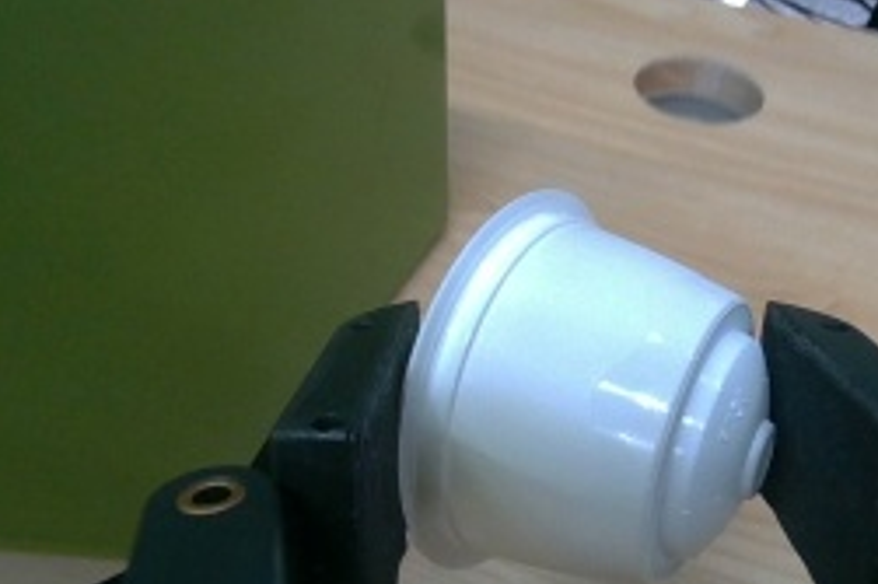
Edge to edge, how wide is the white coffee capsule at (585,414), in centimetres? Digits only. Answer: 4
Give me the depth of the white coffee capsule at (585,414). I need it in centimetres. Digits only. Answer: 8
